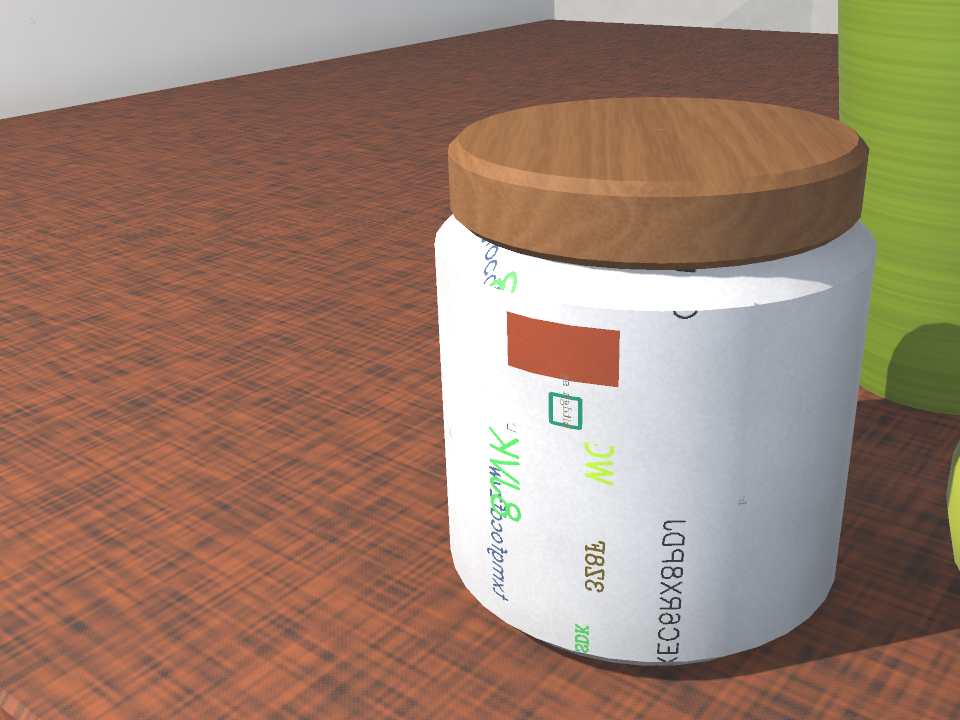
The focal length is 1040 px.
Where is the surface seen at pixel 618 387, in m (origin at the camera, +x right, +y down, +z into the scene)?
(0.023, 0.005, 0.176)

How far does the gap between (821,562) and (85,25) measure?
2.522ft

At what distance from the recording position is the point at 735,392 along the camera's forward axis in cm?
17.6

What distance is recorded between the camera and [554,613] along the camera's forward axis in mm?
200

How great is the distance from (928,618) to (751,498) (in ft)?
0.202

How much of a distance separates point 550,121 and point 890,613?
125 mm

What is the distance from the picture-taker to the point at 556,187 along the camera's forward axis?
0.170 m

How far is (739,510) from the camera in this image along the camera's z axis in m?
0.186

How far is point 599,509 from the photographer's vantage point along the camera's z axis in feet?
0.612

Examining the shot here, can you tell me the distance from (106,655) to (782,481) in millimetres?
139

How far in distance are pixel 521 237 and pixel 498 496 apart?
0.052m

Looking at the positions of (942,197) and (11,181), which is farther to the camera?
(11,181)

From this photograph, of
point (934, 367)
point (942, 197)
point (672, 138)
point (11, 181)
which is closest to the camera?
point (672, 138)

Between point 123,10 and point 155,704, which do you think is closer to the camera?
point 155,704

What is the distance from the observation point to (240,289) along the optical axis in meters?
0.415

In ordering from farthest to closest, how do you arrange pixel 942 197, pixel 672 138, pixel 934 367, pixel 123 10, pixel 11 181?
1. pixel 123 10
2. pixel 11 181
3. pixel 934 367
4. pixel 942 197
5. pixel 672 138

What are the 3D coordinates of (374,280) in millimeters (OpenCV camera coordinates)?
(-42, -32, 419)

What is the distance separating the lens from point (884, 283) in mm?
294

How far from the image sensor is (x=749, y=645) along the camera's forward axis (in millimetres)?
200

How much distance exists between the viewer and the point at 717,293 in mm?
170

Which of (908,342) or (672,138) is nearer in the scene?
(672,138)

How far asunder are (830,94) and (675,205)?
0.654 meters

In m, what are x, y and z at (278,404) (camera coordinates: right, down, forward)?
(-0.062, 0.014, 0.318)
